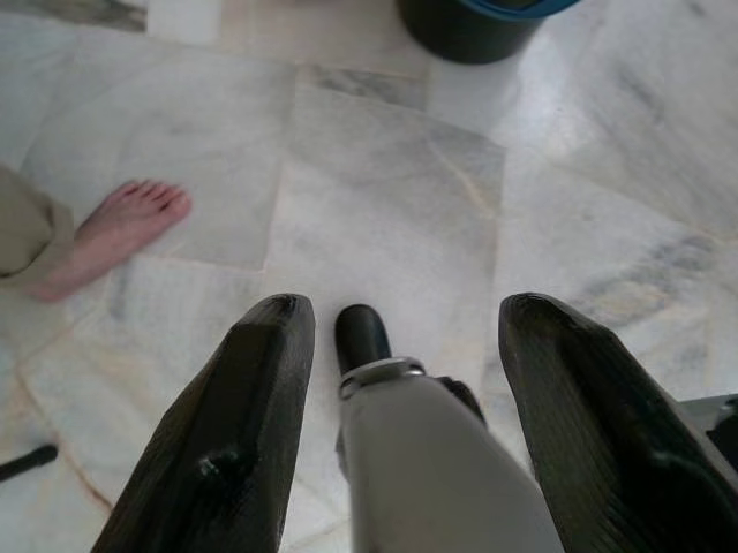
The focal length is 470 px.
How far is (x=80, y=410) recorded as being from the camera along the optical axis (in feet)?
2.025

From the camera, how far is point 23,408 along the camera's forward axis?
2.014 ft

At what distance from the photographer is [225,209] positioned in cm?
65.1

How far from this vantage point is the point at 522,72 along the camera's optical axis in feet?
2.264

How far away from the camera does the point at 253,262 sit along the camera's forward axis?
64.6cm

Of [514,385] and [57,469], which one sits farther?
[57,469]

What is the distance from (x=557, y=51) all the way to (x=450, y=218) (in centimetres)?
30.5

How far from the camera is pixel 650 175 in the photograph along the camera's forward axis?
2.253 ft

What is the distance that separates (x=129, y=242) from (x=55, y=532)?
0.384 metres

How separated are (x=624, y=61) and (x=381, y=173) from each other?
16.09 inches

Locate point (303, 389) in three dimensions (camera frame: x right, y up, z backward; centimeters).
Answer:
(-1.4, -2.3, -9.6)

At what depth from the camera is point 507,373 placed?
0.105 m

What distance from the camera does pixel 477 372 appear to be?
2.111 feet

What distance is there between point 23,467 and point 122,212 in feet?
1.088

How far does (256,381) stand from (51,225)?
55.8 centimetres

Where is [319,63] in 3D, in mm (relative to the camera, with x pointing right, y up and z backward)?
(-74, 305, -676)

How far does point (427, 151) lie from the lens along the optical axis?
671 millimetres

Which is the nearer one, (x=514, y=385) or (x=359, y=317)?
(x=514, y=385)

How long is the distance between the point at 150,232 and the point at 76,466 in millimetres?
320

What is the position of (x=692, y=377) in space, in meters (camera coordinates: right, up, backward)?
(0.456, -0.145, -0.663)
